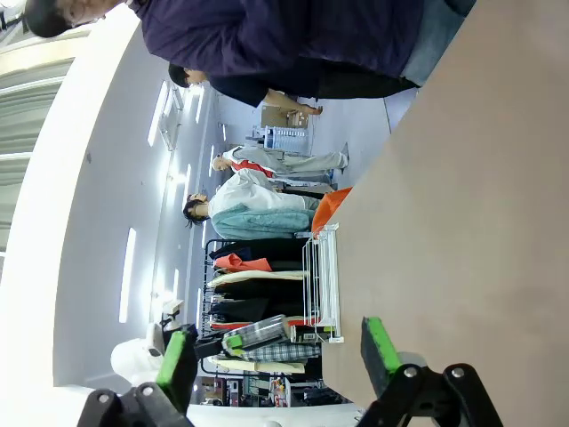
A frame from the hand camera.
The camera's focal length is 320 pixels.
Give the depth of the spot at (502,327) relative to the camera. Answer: The depth of the spot at (502,327) is 30.0 cm.
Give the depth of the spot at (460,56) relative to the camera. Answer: The depth of the spot at (460,56) is 39.3 cm.
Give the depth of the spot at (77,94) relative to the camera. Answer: The depth of the spot at (77,94) is 216.2 cm.
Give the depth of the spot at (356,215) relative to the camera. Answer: The depth of the spot at (356,215) is 89.8 cm.
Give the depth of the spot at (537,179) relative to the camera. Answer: The depth of the spot at (537,179) is 26.3 cm.
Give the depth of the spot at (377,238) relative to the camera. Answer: The depth of the spot at (377,238) is 73.2 cm.
